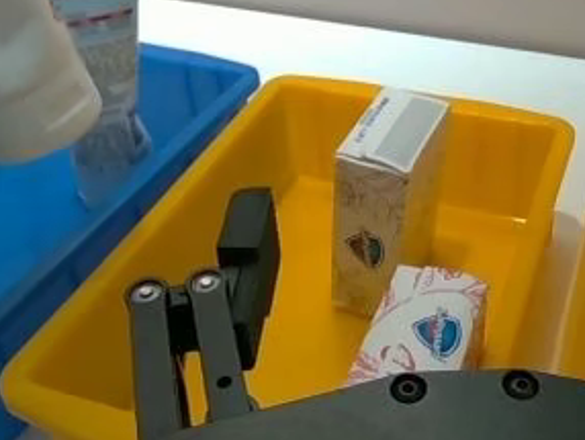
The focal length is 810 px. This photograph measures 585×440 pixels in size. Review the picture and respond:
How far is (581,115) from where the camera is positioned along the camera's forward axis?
0.517 meters

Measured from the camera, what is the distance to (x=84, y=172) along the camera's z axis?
0.462 metres

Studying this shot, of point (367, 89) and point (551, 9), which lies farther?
point (551, 9)

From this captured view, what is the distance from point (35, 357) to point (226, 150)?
137mm

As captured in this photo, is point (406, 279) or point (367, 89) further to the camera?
point (367, 89)

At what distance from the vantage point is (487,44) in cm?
60.0

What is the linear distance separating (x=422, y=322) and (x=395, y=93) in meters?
0.140

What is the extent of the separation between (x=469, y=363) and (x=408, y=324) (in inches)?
0.97

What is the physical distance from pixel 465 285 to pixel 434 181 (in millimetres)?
118

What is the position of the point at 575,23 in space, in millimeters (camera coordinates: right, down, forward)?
(206, -143, 555)

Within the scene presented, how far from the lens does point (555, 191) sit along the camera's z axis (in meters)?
0.362

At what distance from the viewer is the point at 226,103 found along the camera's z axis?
44.1 cm

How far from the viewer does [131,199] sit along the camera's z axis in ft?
1.292

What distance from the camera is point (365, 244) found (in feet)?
1.197

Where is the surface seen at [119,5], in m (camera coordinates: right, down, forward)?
(-0.087, -0.110, 0.416)

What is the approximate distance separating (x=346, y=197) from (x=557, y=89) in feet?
0.860

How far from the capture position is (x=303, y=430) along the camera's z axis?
122 millimetres

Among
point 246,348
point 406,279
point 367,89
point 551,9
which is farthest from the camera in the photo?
point 551,9

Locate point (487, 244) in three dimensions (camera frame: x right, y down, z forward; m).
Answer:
(0.106, 0.013, 0.433)

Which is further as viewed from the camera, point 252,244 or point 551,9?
point 551,9

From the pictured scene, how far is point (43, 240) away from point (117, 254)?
0.425 ft

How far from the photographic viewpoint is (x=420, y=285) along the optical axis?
27.4 cm

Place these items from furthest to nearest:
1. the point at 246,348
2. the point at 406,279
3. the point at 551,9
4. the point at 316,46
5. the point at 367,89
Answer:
1. the point at 316,46
2. the point at 551,9
3. the point at 367,89
4. the point at 406,279
5. the point at 246,348
